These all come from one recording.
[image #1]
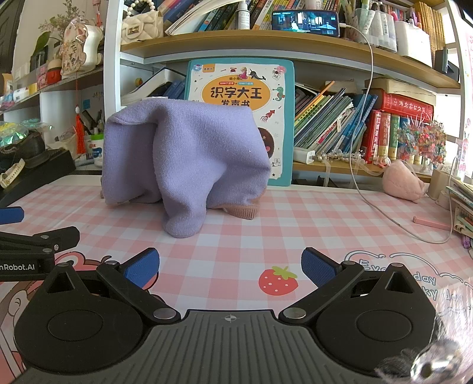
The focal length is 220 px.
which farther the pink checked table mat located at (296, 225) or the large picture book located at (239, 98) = The large picture book
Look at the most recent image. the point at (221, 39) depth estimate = 394 millimeters
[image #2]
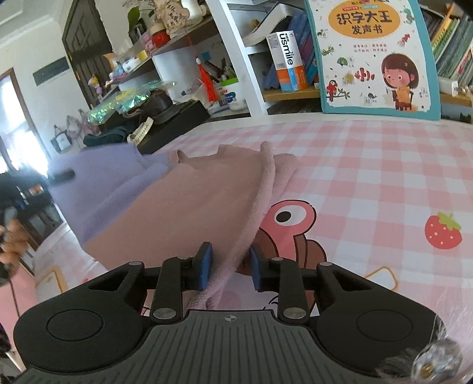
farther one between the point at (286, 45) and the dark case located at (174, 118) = The dark case located at (174, 118)
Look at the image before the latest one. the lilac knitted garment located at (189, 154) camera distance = 236 millimeters
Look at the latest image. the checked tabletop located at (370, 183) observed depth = 187 millimeters
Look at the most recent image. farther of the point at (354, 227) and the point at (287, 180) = The point at (287, 180)
